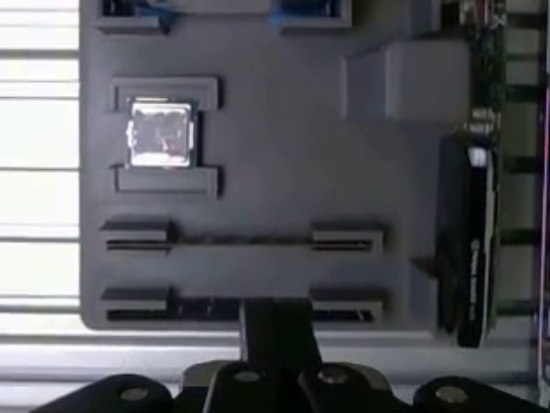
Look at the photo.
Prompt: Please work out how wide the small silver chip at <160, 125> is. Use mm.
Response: 35 millimetres

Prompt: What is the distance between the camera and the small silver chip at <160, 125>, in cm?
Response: 36.0 centimetres

